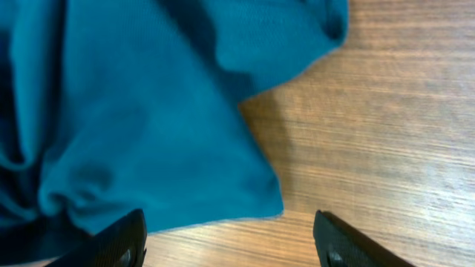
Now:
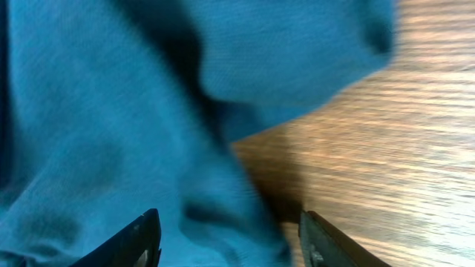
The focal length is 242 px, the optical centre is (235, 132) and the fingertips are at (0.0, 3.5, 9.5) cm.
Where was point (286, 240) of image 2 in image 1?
[274, 172]
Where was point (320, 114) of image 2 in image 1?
[297, 82]
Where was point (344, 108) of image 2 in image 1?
[314, 77]
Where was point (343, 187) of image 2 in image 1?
[314, 135]
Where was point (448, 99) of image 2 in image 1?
[382, 68]
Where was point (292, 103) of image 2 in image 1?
[279, 71]
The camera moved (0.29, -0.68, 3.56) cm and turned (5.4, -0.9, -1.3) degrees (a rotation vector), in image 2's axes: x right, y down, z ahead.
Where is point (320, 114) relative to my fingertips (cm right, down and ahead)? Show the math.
In image 1: (297, 82)
Lens distortion: small
Without the rotation = (297, 82) rotated by (-5.4, 0.9, 1.3) degrees = (301, 107)
Parallax in x = 301 - 320 = -19 px
Pixels from centre = 301 - 235 = 66 px
Depth = (focal length · move right - pixels from centre · move ahead) / parallax = (242 · 0.29 - 66 · 3.56) / (-19) = (70.18 - 234.96) / (-19) = -164.78 / (-19) = 8.7 cm
Right of the camera = (x - centre x) · depth / focal length = (320 - 235) · 8.7 / 242 = 3.1 cm
Down from the camera = (y - centre y) · depth / focal length = (114 - 132) · 8.7 / 242 = -0.6 cm
From the fingertips = (right, down, depth) - fingertips = (3.1, -0.6, 8.7) - (0.0, 3.5, 9.5) = (3.1, -4.1, -0.8) cm
Between the fingers? no
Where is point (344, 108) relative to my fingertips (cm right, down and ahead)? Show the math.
In image 1: (314, 77)
Lens distortion: small
Without the rotation = (314, 77) rotated by (-5.4, 0.9, 1.3) degrees = (318, 102)
Parallax in x = 318 - 344 = -26 px
Pixels from centre = 318 - 235 = 83 px
Depth = (focal length · move right - pixels from centre · move ahead) / parallax = (242 · 0.29 - 83 · 3.56) / (-26) = (70.18 - 295.48) / (-26) = -225.3 / (-26) = 8.7 cm
Right of the camera = (x - centre x) · depth / focal length = (344 - 235) · 8.7 / 242 = 3.9 cm
Down from the camera = (y - centre y) · depth / focal length = (108 - 132) · 8.7 / 242 = -0.9 cm
From the fingertips = (right, down, depth) - fingertips = (3.9, -0.9, 8.7) - (0.0, 3.5, 9.5) = (3.9, -4.4, -0.8) cm
Between the fingers? no
